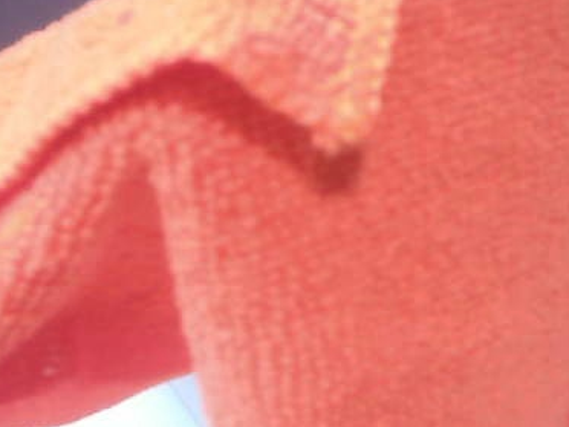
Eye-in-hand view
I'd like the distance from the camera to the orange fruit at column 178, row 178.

There isn't an orange fruit in this view.

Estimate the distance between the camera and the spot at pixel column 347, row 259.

Around 87 mm.

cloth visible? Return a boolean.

True

